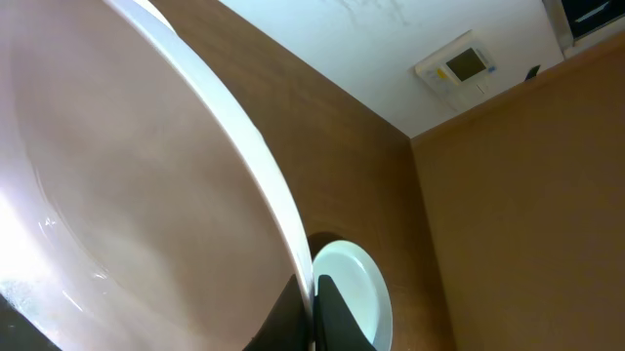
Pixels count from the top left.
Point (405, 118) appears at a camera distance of 0.817 metres.
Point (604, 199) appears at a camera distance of 0.549 metres.
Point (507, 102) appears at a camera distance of 0.724 metres.
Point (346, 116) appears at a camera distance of 0.681 metres.
